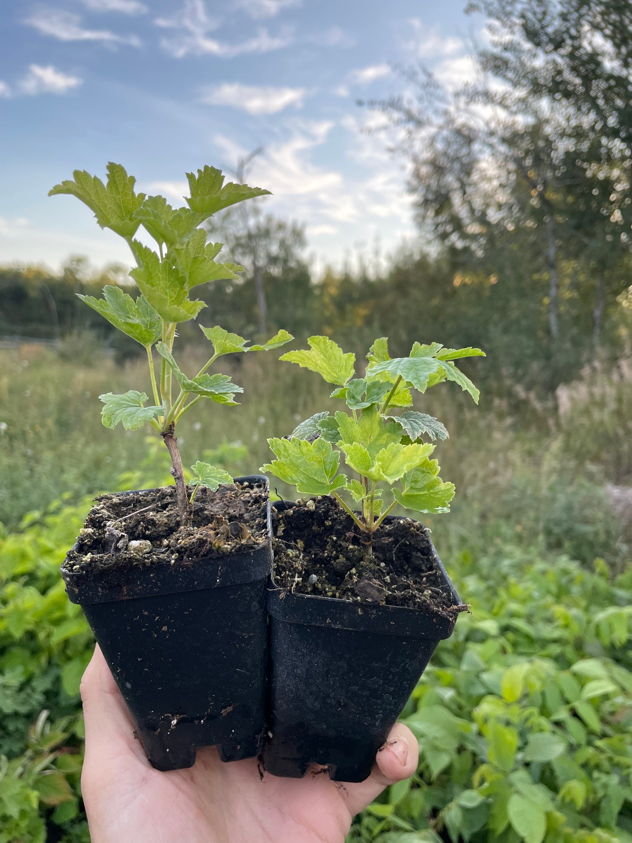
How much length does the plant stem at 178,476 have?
~4 cm
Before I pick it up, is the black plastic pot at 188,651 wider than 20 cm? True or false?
false
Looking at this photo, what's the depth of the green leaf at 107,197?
~22 cm
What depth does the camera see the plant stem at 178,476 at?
~25 cm
